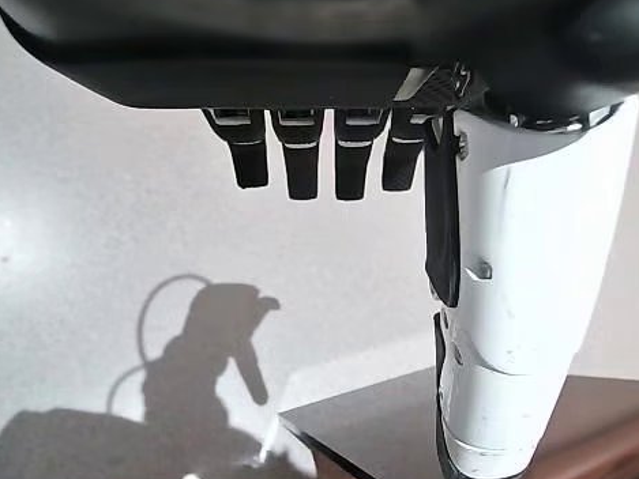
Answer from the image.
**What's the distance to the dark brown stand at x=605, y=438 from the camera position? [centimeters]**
30.1 cm

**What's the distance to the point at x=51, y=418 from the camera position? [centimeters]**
49.9 cm

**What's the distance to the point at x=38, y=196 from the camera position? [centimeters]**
57.8 cm

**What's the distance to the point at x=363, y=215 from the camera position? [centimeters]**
70.9 cm

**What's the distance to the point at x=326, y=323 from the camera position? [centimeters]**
63.0 cm

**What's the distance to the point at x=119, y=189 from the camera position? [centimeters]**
61.1 cm

